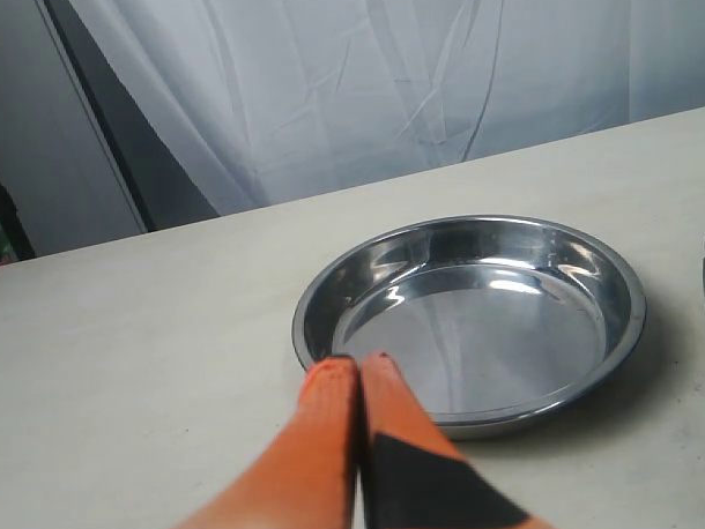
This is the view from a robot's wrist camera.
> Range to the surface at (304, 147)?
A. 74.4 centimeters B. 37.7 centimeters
A
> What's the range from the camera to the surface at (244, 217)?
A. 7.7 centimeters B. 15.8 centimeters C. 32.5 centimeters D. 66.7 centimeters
D
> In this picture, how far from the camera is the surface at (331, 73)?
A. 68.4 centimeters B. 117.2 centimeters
A
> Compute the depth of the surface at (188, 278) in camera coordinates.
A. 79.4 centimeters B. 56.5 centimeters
B
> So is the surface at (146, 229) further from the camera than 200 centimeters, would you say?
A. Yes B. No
B
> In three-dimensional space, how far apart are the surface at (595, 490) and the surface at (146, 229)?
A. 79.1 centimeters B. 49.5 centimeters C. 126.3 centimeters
A
